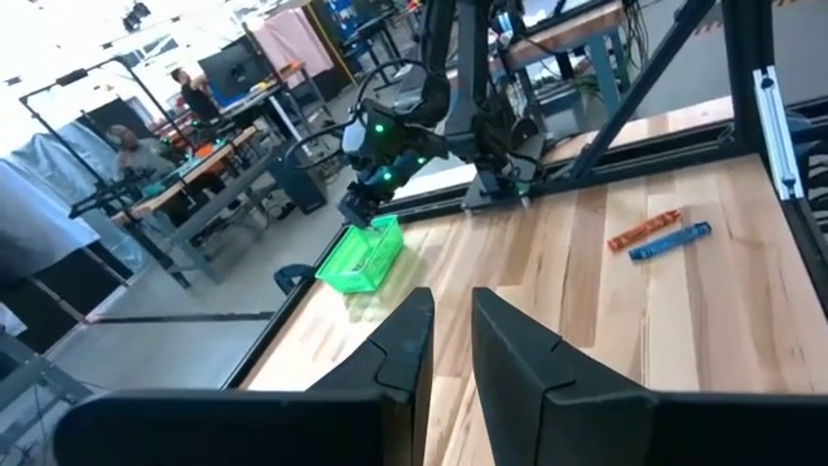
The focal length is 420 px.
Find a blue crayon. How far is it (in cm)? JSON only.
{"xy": [700, 231], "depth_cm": 47.6}
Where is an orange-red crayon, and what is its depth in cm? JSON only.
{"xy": [665, 219], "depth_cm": 51.8}
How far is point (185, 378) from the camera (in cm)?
259.6
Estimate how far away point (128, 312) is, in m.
4.04
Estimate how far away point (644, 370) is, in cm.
38.6
